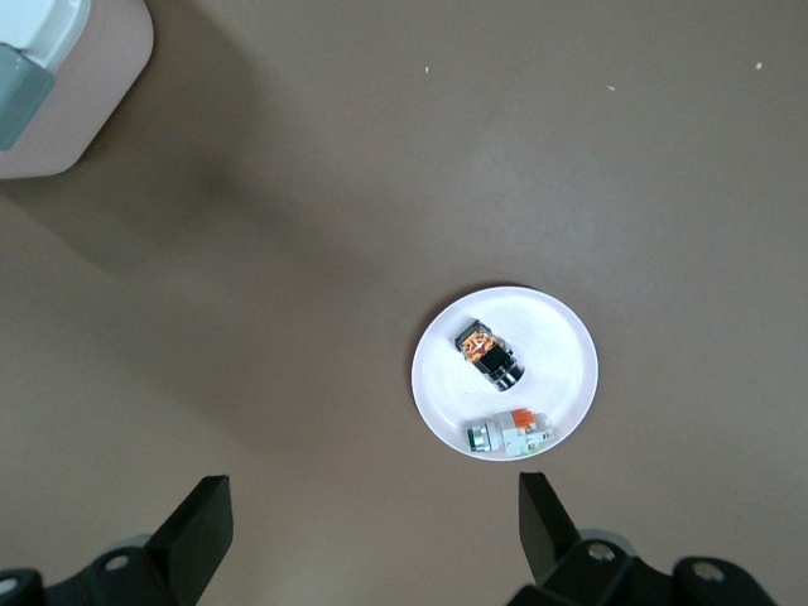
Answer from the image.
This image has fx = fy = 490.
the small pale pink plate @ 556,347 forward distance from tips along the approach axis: 325 mm
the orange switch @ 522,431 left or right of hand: right
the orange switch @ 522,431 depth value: 480 mm
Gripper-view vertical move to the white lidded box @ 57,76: up
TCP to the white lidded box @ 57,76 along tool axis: 187 mm
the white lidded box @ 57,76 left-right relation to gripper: left
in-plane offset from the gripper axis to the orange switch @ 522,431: right by 127 mm, down by 101 mm
